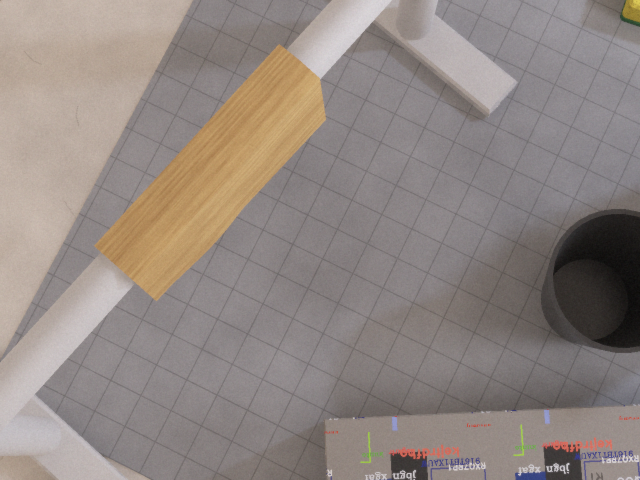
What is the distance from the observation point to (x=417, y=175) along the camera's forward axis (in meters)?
0.81

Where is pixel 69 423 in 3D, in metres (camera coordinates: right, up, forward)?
(-0.164, -0.120, 0.785)

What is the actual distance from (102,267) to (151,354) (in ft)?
0.62

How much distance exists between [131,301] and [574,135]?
32.0 centimetres

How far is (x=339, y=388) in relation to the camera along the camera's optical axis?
0.79 meters

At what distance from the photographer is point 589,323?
0.79 m

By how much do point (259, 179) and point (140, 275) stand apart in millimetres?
98

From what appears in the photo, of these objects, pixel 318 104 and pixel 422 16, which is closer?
pixel 318 104

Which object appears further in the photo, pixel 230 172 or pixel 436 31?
pixel 436 31

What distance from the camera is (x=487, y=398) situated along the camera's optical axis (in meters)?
0.79

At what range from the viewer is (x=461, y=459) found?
726mm

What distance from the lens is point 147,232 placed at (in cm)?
61.5

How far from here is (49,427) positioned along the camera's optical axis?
744 mm

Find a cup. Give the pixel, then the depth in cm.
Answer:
(596, 282), 79.6 cm

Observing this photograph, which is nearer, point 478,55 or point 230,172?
point 230,172

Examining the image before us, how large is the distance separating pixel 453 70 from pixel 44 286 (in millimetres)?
311

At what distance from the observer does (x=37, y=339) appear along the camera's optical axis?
0.61 m

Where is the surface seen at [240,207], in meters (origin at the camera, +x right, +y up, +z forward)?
(-0.045, 0.018, 0.683)
